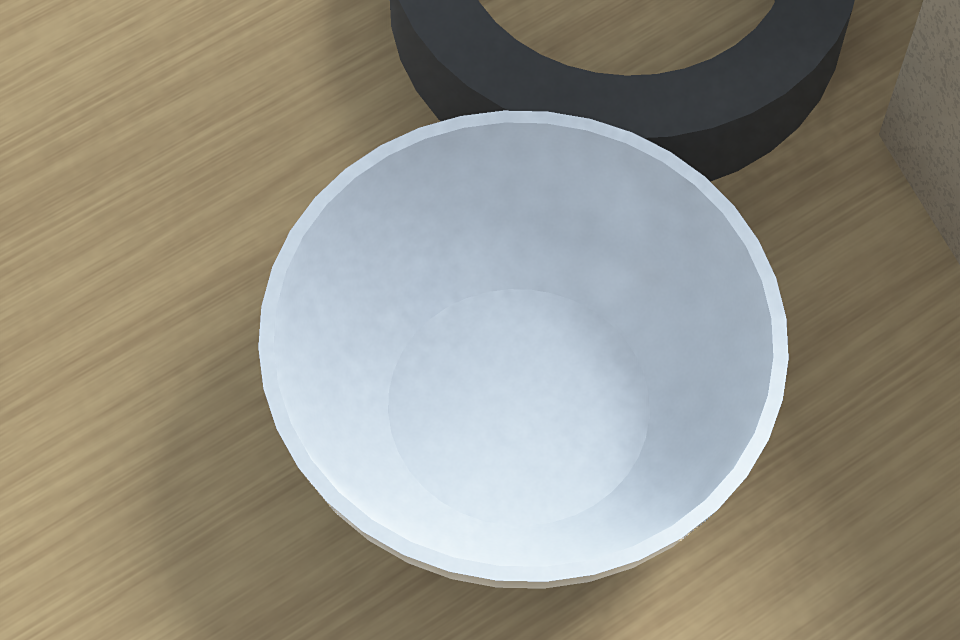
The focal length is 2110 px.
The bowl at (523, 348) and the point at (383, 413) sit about 3.4 cm from each other.
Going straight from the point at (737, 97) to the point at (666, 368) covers 6.3 cm.
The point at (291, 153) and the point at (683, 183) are 9.7 cm apart.
